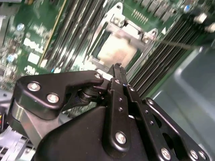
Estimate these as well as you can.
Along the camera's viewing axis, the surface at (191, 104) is 153 mm out.
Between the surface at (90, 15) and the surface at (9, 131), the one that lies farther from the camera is the surface at (9, 131).
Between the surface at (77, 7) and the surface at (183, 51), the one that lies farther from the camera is the surface at (183, 51).
